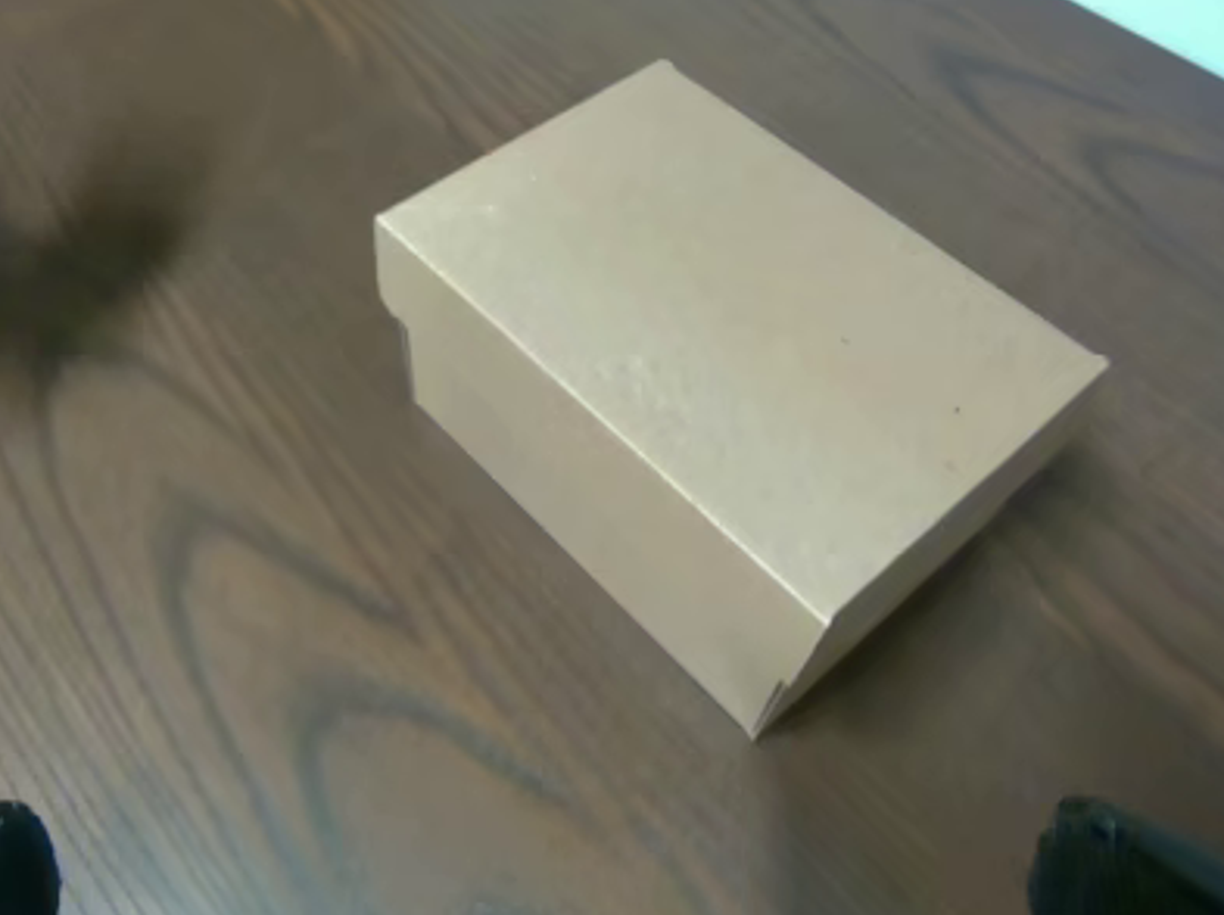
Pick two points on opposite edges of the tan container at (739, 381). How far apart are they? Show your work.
Physical size ≈ 15.5 cm
Edge pixels: (536, 515), (855, 196)
Size in the image = √((855 - 536)² + (515 - 196)²) = 451 px
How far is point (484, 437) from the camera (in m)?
0.38
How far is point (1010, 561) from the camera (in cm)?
38.2
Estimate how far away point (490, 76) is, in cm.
53.5
